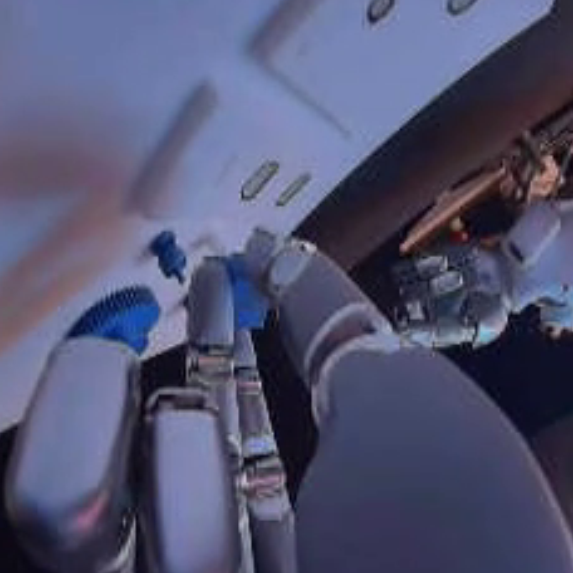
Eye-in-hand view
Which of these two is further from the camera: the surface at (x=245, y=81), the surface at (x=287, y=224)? the surface at (x=287, y=224)
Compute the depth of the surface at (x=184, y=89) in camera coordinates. 10.8cm
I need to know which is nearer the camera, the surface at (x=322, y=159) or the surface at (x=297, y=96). the surface at (x=297, y=96)
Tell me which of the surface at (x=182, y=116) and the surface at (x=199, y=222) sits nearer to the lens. the surface at (x=182, y=116)
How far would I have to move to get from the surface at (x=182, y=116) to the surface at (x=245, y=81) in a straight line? 2.5cm
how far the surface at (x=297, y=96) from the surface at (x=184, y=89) 5.3cm
